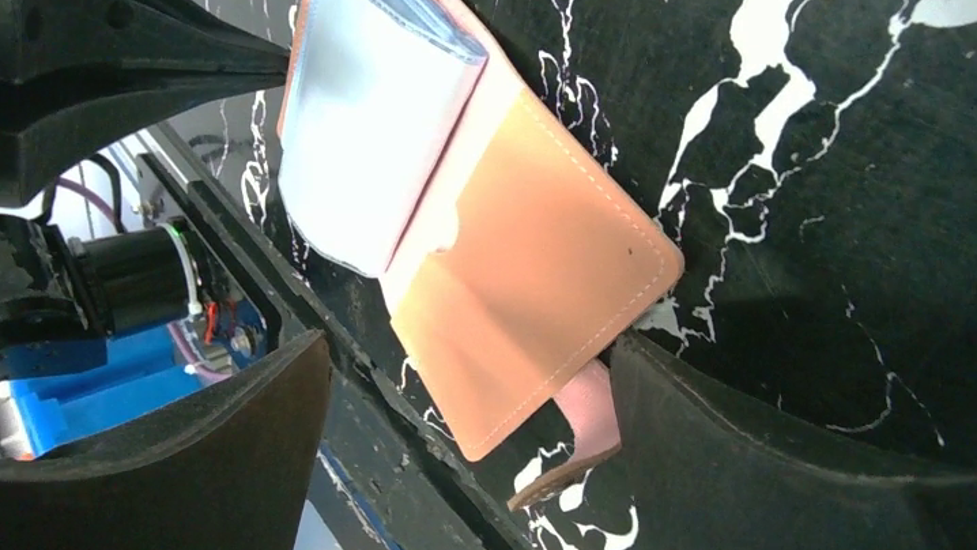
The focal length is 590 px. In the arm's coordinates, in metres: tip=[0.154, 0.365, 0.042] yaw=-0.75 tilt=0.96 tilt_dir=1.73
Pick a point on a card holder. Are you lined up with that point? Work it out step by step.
Card holder: at (385, 70)
Where the gripper would land if it went straight down: (522, 319)
Offset right in the picture ≈ -0.042 m
Offset up in the picture ≈ 0.064 m
Picture right, in the arm's axes = (cos(yaw), sin(yaw)) = (cos(-0.75), sin(-0.75)) = (0.732, -0.682)
Picture up, in the arm's axes = (-sin(yaw), cos(yaw)) = (0.682, 0.732)
Move = offset right × picture right + offset up × picture up = -0.042 × (0.732, -0.682) + 0.064 × (0.682, 0.732) = (0.013, 0.075) m
Goal = tip + move = (0.154, 0.365) + (0.013, 0.075) = (0.167, 0.440) m
Distance to move = √(0.013² + 0.075²) = 0.076 m
Lined up (within 0.02 m)? 0.076 ≥ 0.02, so no
